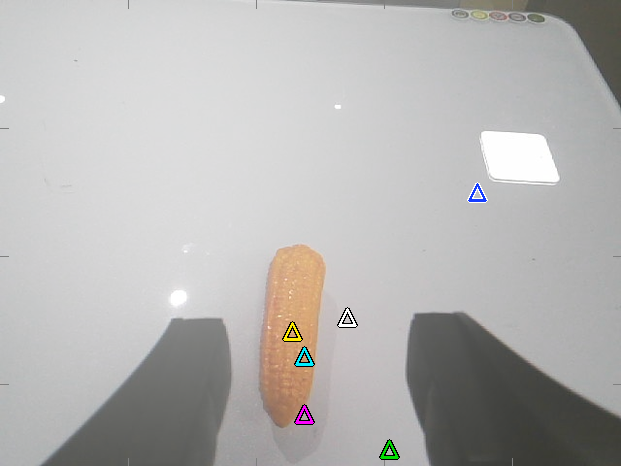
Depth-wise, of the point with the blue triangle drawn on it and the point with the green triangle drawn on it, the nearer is the point with the green triangle drawn on it.
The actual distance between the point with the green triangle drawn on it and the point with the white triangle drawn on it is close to 10.3 centimetres.
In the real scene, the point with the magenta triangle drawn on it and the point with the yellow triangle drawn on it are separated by 6.1 centimetres, point to point.
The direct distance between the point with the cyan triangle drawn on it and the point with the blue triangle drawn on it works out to 27.2 centimetres.
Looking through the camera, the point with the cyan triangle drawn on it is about 33.5 centimetres away.
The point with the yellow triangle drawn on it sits 34.2 centimetres from the camera.
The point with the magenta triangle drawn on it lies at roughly 34.7 centimetres from the camera.
